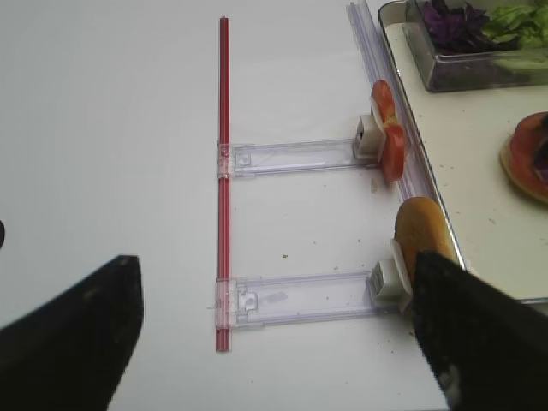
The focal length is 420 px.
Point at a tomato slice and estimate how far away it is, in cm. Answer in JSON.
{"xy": [392, 158], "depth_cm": 34.3}
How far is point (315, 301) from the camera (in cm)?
32.9
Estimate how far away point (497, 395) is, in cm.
7.9
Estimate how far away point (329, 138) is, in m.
0.42
